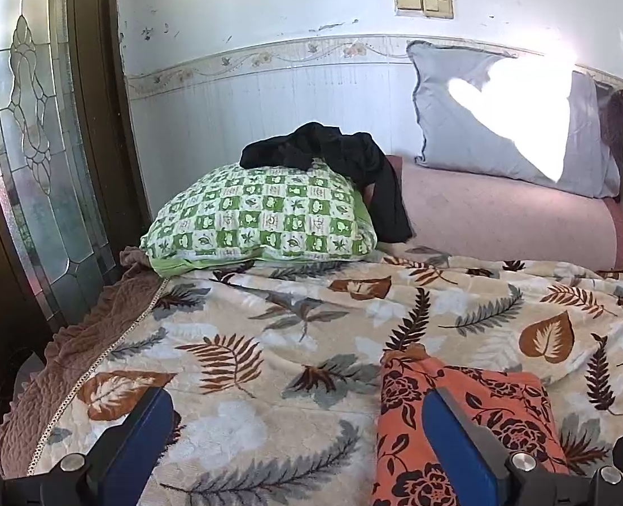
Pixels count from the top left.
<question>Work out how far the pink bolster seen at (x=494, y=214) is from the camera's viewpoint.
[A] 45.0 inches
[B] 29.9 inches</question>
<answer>[B]</answer>
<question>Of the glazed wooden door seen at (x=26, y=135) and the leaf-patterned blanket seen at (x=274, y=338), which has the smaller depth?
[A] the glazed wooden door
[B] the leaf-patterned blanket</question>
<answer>[B]</answer>
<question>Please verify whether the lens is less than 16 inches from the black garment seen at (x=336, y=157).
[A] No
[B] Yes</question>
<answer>[A]</answer>
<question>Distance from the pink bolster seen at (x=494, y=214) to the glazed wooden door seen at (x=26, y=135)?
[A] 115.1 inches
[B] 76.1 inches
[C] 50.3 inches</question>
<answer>[C]</answer>
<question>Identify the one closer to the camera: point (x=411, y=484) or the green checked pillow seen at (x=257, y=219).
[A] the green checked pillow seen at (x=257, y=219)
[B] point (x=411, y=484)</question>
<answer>[B]</answer>
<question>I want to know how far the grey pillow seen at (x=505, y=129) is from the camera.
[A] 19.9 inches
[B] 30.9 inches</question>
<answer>[B]</answer>
